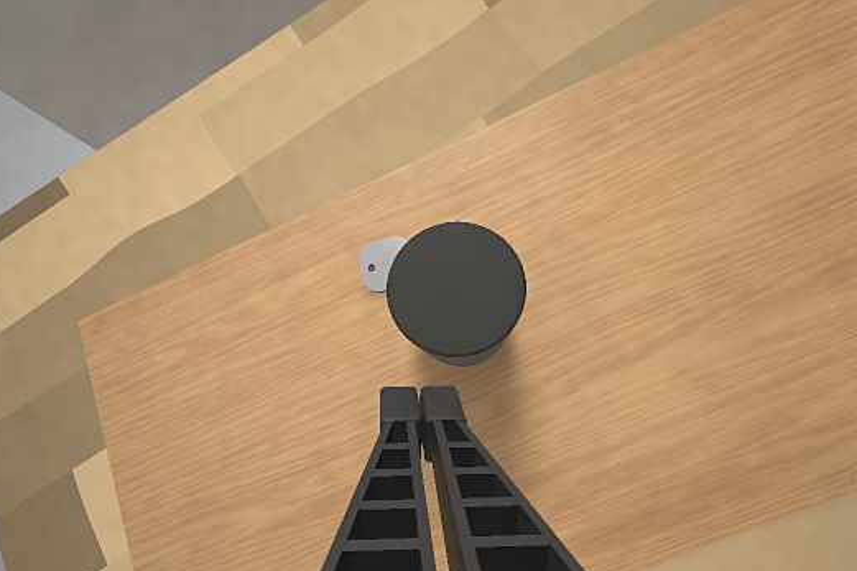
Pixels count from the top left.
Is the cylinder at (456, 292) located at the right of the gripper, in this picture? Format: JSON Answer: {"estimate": true}
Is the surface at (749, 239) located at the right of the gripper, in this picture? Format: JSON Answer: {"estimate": true}
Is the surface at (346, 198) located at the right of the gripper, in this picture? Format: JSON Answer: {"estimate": false}
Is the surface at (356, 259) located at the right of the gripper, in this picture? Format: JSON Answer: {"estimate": false}
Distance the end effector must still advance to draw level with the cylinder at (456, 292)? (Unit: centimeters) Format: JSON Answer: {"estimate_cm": 3.7}
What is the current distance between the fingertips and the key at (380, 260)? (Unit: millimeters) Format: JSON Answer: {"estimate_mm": 121}
